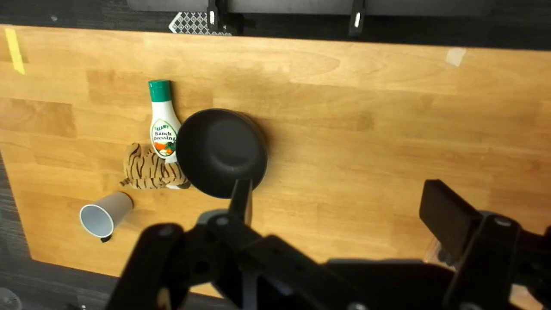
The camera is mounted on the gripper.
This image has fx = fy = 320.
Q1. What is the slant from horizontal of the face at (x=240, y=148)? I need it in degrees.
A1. approximately 1°

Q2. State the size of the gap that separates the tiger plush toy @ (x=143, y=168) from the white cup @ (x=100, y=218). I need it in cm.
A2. approximately 10 cm

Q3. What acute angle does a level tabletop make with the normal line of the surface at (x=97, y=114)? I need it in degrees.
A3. approximately 90°

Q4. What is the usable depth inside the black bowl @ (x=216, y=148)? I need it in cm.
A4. approximately 6 cm

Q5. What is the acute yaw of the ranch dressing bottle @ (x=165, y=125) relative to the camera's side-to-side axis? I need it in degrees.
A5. approximately 84°

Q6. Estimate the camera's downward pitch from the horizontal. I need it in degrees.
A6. approximately 66°

